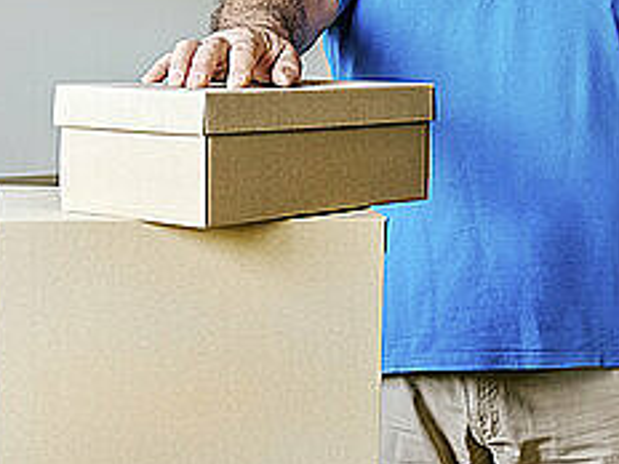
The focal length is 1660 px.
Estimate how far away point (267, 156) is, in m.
1.307
